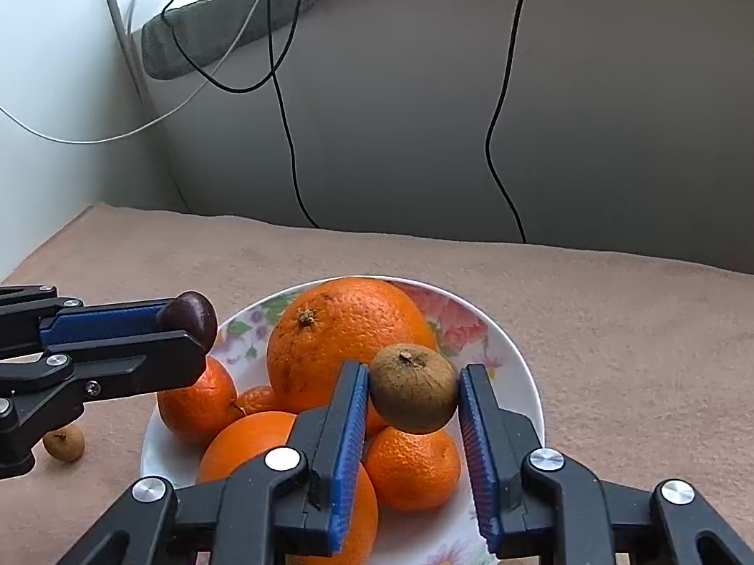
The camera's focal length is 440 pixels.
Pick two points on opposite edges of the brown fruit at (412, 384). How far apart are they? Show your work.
True span ≈ 2.5 cm
Opposite edges: (412, 344), (412, 433)
Span in pixels = 433 - 344 = 89 px
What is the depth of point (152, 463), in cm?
16.4
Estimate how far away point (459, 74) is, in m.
0.35
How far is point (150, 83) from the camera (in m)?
0.49
